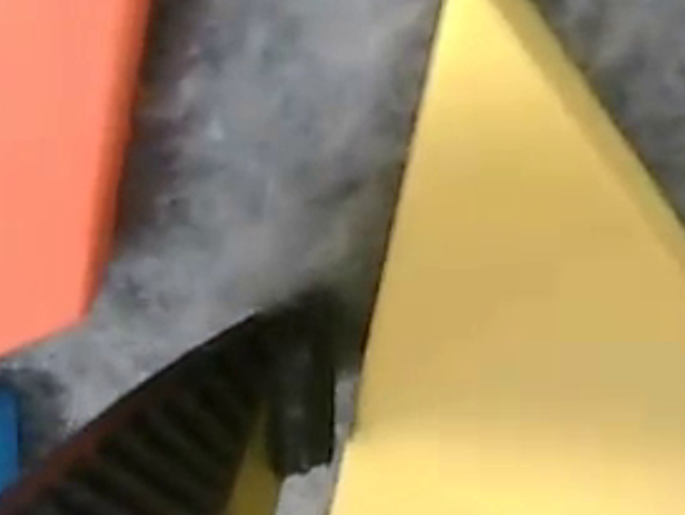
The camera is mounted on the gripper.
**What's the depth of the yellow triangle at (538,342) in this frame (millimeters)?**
Approximately 108 millimeters

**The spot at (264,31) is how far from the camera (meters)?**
Approximately 0.098 meters

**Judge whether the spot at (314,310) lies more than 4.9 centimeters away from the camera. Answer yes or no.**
Yes

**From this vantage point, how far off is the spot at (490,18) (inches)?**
Approximately 3.5 inches

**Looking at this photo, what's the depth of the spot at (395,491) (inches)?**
Approximately 4.9 inches

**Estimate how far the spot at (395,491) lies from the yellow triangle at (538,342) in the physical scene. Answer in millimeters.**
Approximately 26 millimeters

